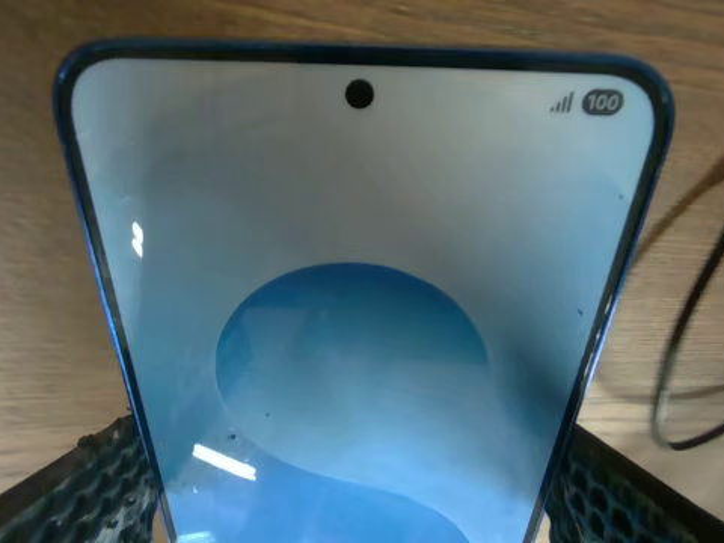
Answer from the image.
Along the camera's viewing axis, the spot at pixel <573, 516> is 3.5 inches out.
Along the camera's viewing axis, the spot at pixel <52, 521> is 2.7 inches out.
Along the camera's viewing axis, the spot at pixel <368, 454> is 3.3 inches out.
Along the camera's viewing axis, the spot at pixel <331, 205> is 2.6 inches out.
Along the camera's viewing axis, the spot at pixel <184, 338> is 2.9 inches out.
